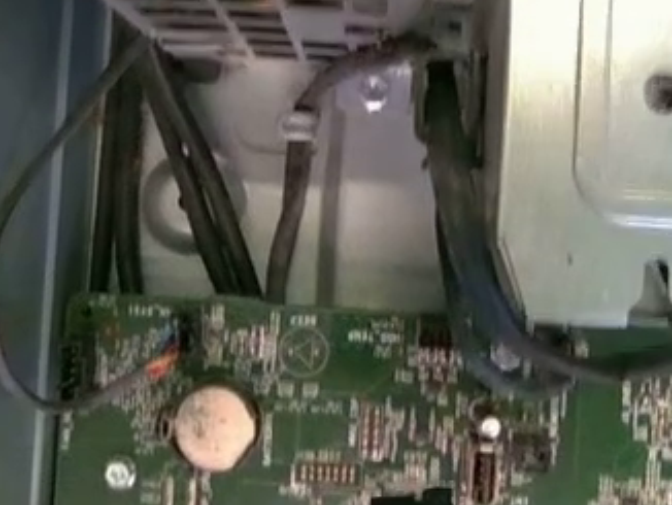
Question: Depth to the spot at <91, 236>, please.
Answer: approximately 22.1 cm

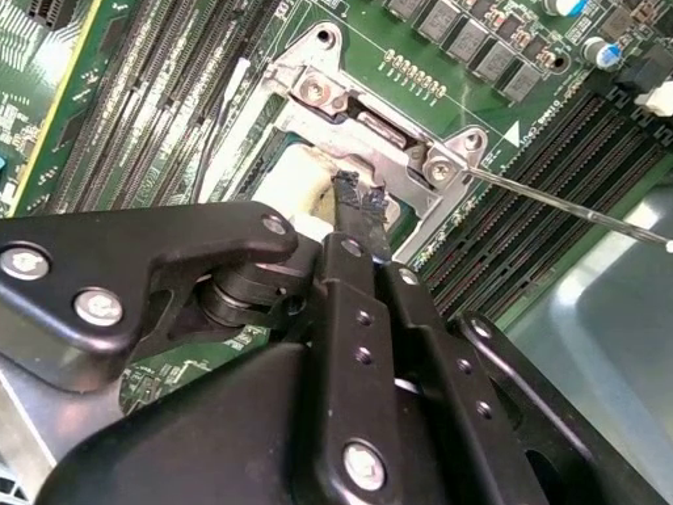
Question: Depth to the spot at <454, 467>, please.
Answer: approximately 7.7 cm

